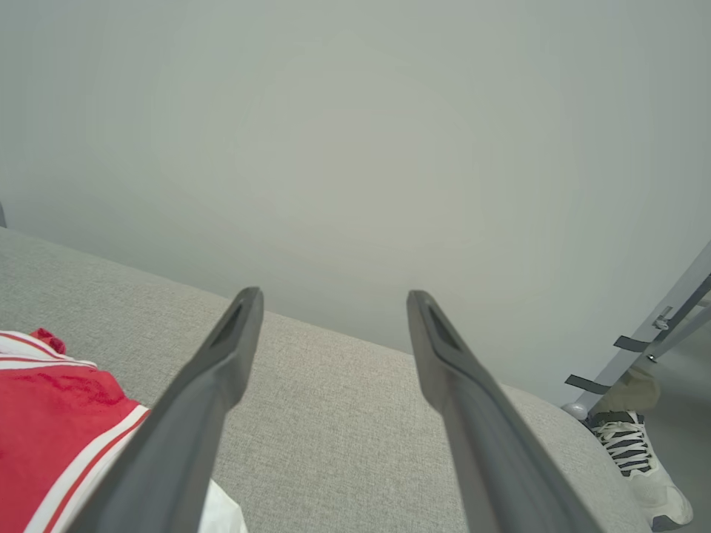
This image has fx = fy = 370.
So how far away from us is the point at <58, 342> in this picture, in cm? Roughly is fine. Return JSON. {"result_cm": 27}
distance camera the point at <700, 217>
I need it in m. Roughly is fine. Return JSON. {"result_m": 0.48}
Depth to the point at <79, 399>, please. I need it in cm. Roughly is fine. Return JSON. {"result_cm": 22}
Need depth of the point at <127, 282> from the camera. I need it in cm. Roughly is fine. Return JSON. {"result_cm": 40}
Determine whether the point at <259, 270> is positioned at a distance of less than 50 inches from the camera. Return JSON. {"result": true}
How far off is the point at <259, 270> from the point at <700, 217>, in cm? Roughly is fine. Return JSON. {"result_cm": 62}
